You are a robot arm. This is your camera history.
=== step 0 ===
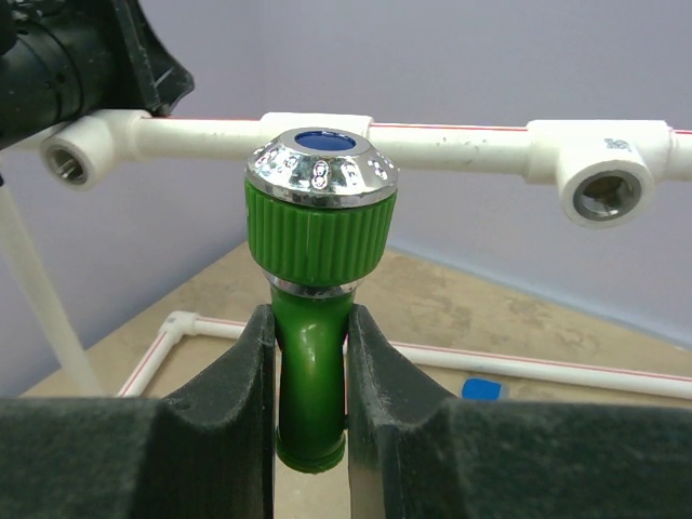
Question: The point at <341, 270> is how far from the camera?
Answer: 0.116 m

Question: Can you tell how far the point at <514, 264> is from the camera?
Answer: 0.752 m

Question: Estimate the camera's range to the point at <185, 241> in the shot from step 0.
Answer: 0.806 m

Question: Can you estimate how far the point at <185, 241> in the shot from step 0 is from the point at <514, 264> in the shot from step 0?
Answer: 0.547 m

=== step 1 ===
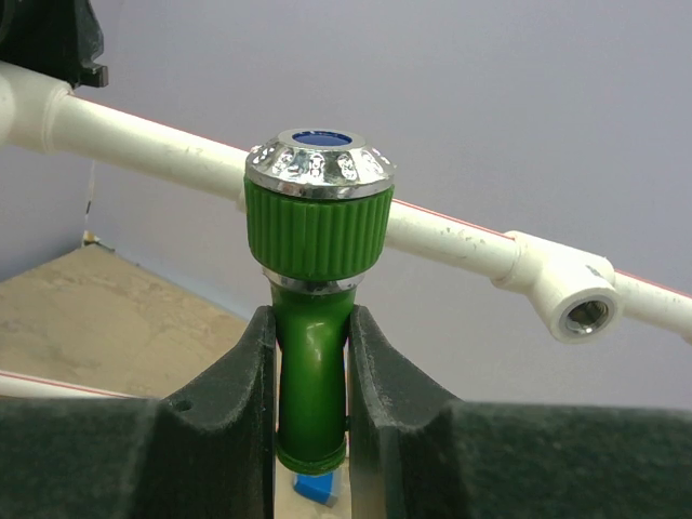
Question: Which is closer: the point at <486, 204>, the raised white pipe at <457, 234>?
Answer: The raised white pipe at <457, 234>

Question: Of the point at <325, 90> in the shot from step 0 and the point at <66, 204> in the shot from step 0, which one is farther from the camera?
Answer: The point at <325, 90> in the shot from step 0

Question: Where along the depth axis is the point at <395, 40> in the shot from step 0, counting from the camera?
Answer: 0.669 m

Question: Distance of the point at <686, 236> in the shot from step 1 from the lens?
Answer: 0.593 m

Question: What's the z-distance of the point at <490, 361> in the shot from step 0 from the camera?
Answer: 0.605 m

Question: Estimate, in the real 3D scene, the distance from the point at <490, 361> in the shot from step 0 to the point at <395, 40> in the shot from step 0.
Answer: 0.457 m

